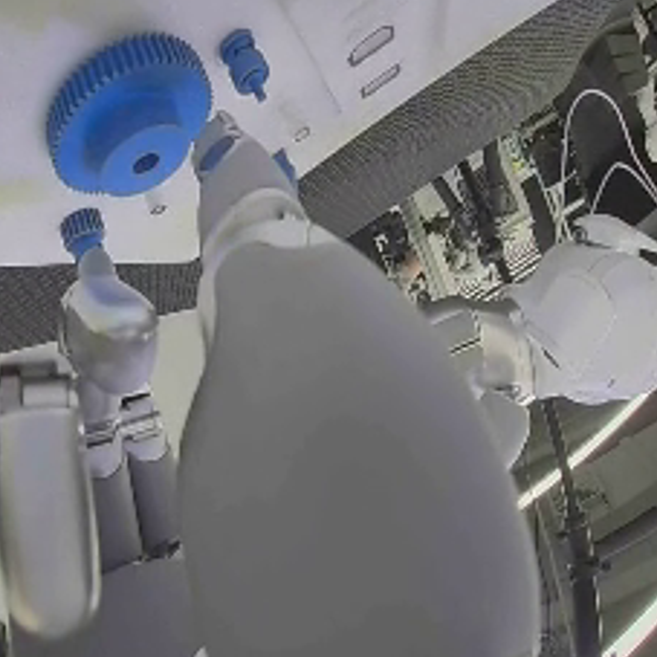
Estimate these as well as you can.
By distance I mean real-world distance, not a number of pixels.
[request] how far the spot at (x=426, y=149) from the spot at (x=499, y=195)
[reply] ~35.2 cm.
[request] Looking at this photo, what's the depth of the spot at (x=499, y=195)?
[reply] ~72.1 cm.
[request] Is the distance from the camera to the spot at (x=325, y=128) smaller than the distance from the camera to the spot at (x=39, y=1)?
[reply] No.
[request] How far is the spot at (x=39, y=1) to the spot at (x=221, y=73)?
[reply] ~8.1 cm.
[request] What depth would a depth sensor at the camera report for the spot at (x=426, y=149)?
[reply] ~44.2 cm.
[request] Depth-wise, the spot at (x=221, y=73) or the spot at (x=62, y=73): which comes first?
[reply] The spot at (x=62, y=73).
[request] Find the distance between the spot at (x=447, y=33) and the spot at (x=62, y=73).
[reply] ~19.9 cm.
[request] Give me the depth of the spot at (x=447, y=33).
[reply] ~20.0 cm.
